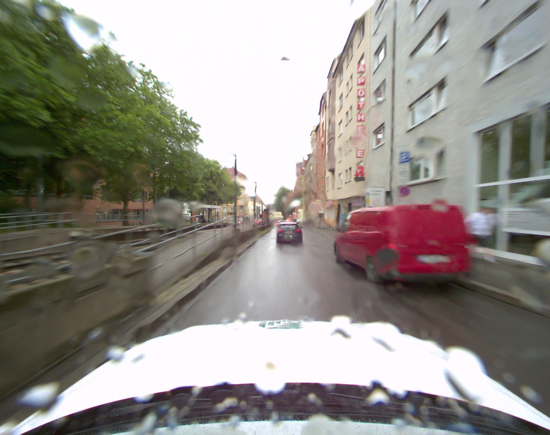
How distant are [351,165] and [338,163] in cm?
554

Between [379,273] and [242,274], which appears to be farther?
[242,274]

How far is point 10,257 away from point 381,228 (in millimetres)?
14405

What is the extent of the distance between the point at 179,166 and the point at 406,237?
92.1 feet

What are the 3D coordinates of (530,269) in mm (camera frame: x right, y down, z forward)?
(6339, 1262, 6614)

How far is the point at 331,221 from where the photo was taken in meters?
34.9

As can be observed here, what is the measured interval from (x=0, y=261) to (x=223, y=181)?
58525mm

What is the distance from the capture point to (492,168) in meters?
9.20

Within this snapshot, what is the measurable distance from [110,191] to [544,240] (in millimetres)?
39743

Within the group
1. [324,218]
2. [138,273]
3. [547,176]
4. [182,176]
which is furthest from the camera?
[324,218]

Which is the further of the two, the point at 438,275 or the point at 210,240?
the point at 210,240

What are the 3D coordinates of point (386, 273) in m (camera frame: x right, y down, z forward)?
(2.29, 1.15, 5.50)

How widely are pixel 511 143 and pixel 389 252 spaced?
7660mm

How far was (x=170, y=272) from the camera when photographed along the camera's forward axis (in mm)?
6341

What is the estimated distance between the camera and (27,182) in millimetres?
19598

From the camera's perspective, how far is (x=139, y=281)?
4011 millimetres

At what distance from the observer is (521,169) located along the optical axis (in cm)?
923

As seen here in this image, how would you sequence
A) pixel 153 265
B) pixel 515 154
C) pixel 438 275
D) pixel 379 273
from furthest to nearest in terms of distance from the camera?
pixel 515 154 → pixel 379 273 → pixel 438 275 → pixel 153 265

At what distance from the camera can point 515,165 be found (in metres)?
9.19

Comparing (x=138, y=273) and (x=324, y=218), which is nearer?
(x=138, y=273)

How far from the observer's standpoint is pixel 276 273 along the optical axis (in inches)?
293

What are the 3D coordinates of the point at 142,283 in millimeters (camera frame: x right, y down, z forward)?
(-2002, 987, 4089)

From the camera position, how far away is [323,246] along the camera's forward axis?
1476 centimetres
